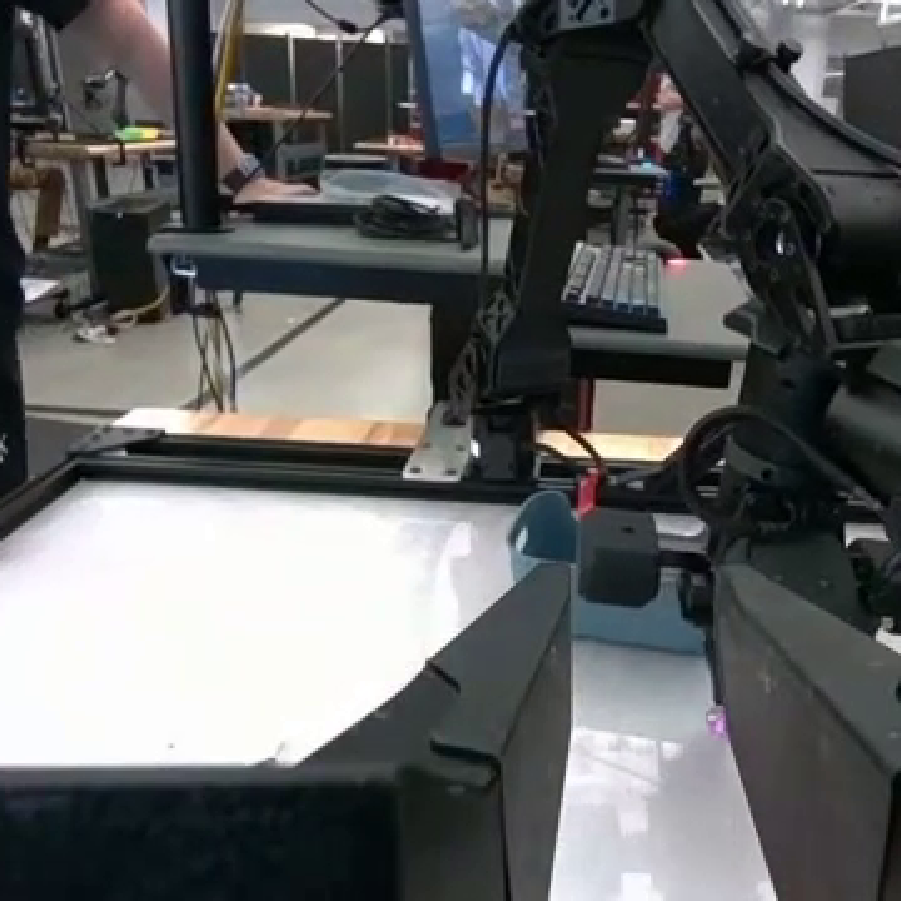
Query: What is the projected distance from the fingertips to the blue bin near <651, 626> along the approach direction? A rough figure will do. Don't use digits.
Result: Thirty-four centimetres
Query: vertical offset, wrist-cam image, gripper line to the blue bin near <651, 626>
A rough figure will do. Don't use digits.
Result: Twenty-two centimetres down
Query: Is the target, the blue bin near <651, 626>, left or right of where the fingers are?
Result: Right
